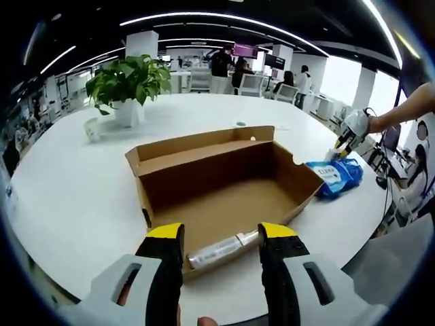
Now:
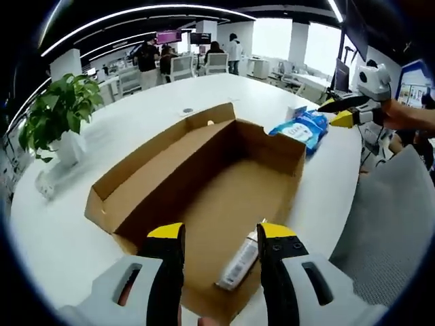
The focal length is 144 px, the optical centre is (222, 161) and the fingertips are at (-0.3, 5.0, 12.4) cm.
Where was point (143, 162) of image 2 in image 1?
[185, 148]
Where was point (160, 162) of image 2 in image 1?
[198, 152]
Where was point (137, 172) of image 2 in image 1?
[177, 152]
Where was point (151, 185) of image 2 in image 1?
[180, 161]
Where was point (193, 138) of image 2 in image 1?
[232, 144]
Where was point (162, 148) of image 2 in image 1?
[206, 144]
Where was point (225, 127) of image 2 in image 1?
[261, 144]
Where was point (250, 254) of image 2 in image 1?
[229, 248]
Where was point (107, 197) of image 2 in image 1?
[145, 160]
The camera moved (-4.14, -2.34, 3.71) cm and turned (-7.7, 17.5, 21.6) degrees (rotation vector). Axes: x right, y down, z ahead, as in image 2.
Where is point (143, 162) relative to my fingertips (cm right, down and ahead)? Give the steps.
Match in image 1: (185, 148)
Lens distortion: too large to triangulate
Estimated depth ≈ 28.4 cm
Right of the camera ≈ -17.5 cm
Down from the camera ≈ 0.2 cm
From the fingertips = (right, down, depth) − fingertips = (-17.5, 0.2, 28.4) − (-0.3, 5.0, 12.4) = (-17.2, -4.8, 16.0) cm
Between the fingers? no
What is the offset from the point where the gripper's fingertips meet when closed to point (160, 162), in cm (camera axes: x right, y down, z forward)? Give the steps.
Match in image 1: (198, 152)
Lens distortion: too large to triangulate
Estimated depth ≈ 24.0 cm
Right of the camera ≈ -11.1 cm
Down from the camera ≈ 0.2 cm
From the fingertips = (right, down, depth) − fingertips = (-11.1, 0.2, 24.0) − (-0.3, 5.0, 12.4) = (-10.8, -4.8, 11.6) cm
Between the fingers? no
